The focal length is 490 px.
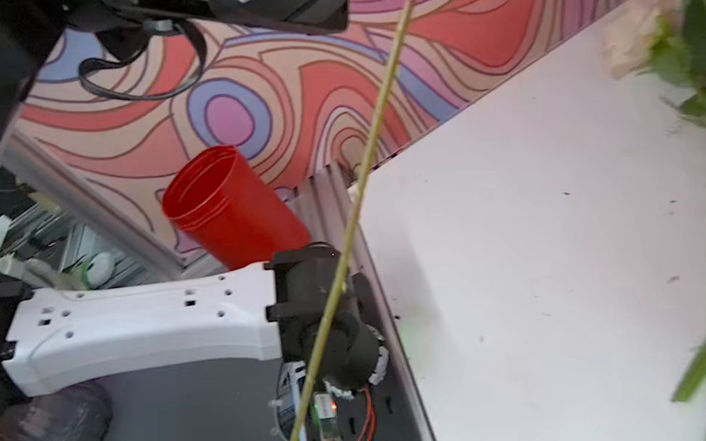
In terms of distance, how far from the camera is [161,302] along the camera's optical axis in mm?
392

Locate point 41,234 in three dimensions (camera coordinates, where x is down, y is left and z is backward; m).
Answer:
(0.026, 0.651, -1.058)

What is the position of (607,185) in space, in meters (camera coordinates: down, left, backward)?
(-0.032, -0.252, -0.472)

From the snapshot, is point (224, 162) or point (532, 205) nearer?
point (532, 205)

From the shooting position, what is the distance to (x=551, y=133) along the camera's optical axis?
0.547m

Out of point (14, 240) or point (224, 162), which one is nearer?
point (224, 162)

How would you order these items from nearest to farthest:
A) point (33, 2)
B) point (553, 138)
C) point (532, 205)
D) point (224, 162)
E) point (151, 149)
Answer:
point (33, 2)
point (532, 205)
point (553, 138)
point (224, 162)
point (151, 149)

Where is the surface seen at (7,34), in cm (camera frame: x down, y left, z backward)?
(-7.6, 14.9, -21.6)

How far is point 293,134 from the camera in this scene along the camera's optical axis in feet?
2.253

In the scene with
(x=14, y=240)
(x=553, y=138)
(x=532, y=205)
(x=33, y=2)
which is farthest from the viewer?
(x=14, y=240)

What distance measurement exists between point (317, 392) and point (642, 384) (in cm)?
29.3

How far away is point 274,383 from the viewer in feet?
1.799

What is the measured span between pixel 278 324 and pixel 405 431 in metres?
0.150

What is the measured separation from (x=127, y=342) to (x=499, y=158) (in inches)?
16.41

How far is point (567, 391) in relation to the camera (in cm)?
39.1

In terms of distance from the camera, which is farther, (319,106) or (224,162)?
(319,106)

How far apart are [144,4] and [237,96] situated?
49.0 centimetres

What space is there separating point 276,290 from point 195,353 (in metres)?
0.075

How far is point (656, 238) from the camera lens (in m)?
0.420

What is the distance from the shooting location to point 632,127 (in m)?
0.494

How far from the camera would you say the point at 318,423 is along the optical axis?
479 millimetres

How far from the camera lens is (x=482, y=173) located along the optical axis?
1.861 feet

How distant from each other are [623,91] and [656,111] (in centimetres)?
4.8
